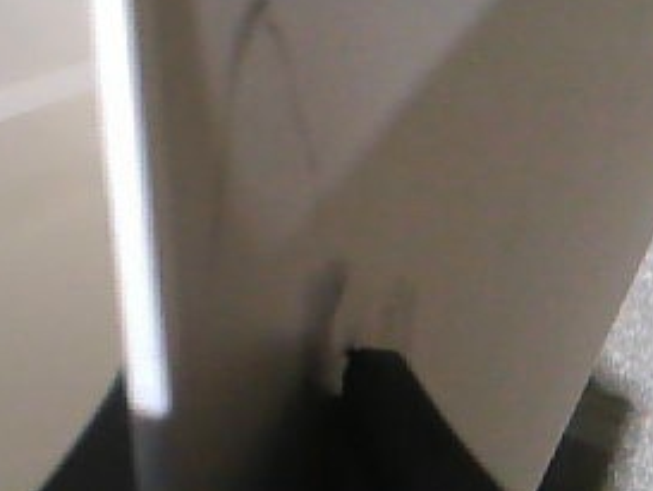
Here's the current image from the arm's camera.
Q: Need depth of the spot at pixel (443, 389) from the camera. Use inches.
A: around 7.4 in
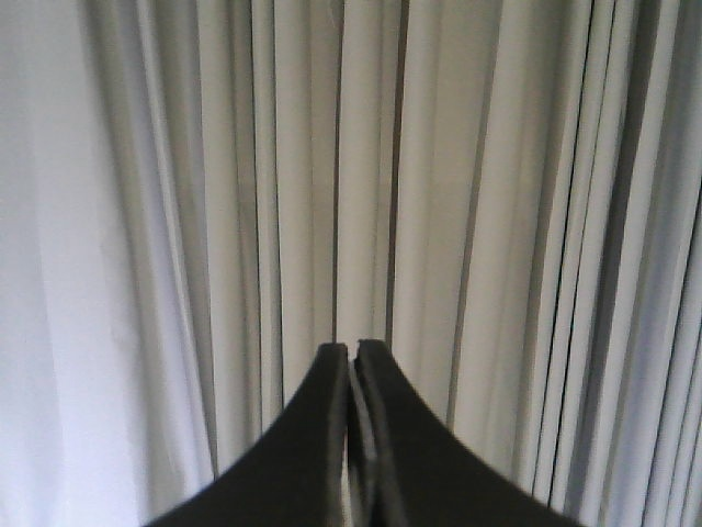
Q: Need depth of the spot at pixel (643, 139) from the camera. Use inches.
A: around 35.5 in
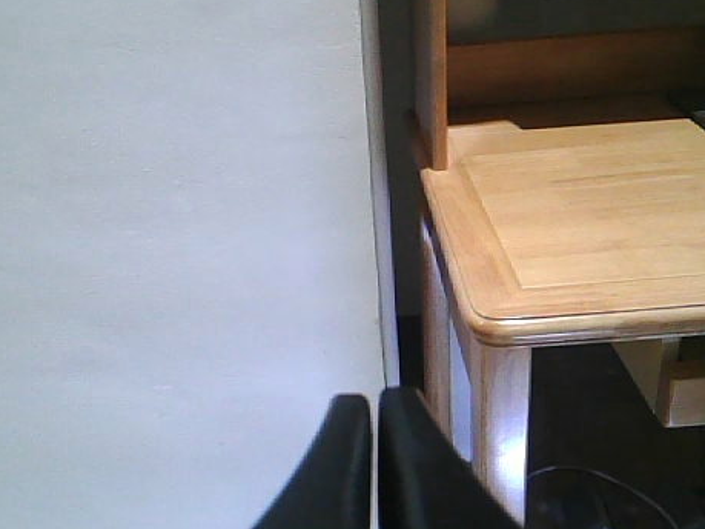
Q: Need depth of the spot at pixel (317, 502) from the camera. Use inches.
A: around 3.4 in
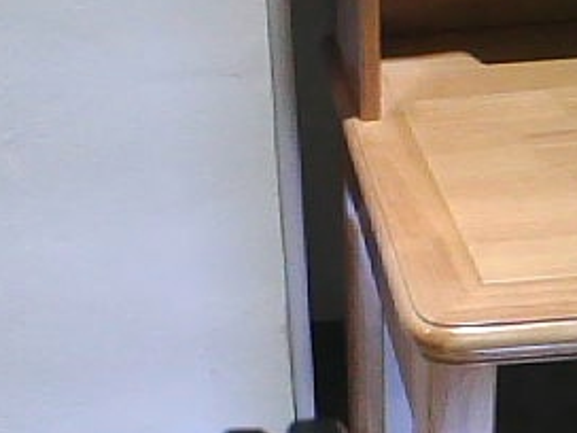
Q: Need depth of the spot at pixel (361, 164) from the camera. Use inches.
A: around 28.8 in
